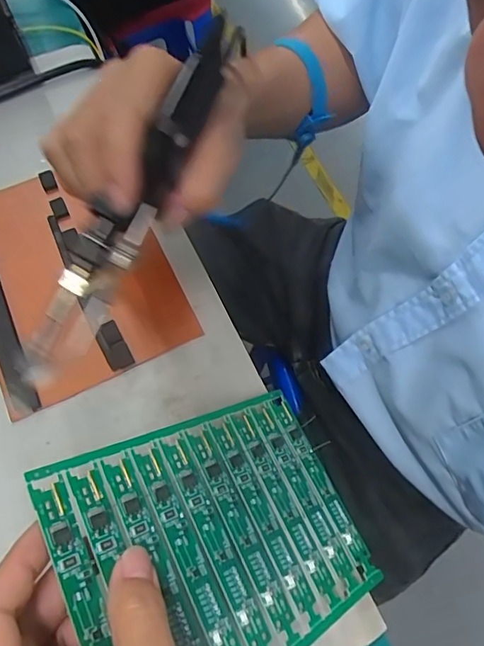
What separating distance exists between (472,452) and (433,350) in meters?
0.072

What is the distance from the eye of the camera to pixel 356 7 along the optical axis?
0.348 metres

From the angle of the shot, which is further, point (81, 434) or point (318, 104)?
point (318, 104)

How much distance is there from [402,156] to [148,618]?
32.2cm

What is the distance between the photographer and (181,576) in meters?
0.222

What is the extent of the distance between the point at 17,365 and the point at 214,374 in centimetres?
12.7

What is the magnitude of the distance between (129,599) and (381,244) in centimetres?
29.9

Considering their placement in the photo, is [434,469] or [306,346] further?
[306,346]

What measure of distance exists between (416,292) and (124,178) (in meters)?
0.233

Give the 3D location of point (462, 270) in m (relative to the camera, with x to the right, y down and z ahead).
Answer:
(0.140, -0.033, 0.311)

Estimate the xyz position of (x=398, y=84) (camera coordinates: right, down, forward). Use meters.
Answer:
(0.108, -0.164, 0.334)

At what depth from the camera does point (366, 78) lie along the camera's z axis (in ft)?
1.256

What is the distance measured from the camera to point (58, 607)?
0.645 feet

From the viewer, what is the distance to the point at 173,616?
0.692 ft

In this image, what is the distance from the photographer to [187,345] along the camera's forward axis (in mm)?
326

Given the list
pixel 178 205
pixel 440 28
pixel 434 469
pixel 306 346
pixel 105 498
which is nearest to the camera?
pixel 105 498

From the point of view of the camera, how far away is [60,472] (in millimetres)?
216

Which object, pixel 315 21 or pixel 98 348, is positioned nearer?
pixel 98 348

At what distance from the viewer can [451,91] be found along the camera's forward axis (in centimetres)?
28.2

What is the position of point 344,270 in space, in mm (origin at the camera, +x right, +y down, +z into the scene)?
(100, -51, 474)

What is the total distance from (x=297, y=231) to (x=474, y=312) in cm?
30.8

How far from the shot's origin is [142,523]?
22.4 cm

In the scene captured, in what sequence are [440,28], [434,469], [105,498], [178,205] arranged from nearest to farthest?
[105,498]
[178,205]
[440,28]
[434,469]
